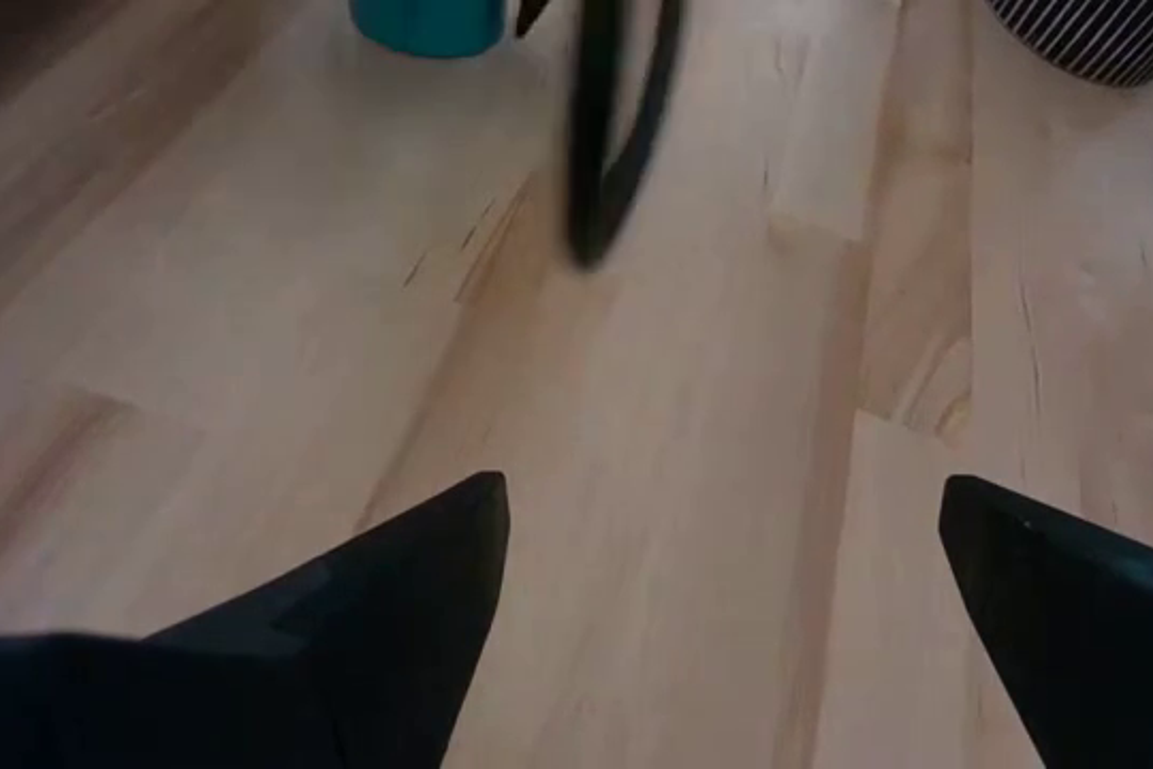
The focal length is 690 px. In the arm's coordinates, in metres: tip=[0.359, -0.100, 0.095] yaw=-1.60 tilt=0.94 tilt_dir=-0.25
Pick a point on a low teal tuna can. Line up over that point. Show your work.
Low teal tuna can: at (440, 33)
Spot straight below the gripper: (609, 650)
Gap right in the picture: about -0.086 m
Gap up in the picture: about 0.229 m
Picture right, in the arm's axes = (cos(yaw), sin(yaw)) = (cos(-1.60), sin(-1.60)) = (-0.029, -1.000)
Picture up, in the arm's axes = (-sin(yaw), cos(yaw)) = (1.000, -0.029)
Move = gap right * picture right + gap up * picture up = -0.086 * (-0.029, -1.000) + 0.229 * (1.000, -0.029) = (0.231, 0.079) m
Target = tip + move = (0.359, -0.100) + (0.231, 0.079) = (0.590, -0.021) m
Distance to move = sqrt(0.231^2 + 0.079^2) = 0.244 m
Lined up already (within 0.02 m)? 0.244 >= 0.02, so no
